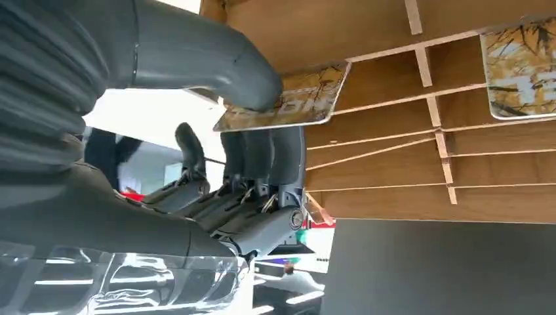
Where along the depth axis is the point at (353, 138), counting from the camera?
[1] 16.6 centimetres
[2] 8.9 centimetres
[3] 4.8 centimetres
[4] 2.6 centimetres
1

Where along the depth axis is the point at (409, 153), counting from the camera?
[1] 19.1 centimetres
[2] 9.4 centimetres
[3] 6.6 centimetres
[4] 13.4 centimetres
1

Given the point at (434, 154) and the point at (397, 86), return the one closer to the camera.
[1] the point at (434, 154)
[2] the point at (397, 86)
2

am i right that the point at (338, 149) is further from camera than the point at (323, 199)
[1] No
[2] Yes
1

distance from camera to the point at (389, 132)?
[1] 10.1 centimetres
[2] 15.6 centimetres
2

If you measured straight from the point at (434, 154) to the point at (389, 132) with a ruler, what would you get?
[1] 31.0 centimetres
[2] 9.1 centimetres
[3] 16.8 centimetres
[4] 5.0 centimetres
4

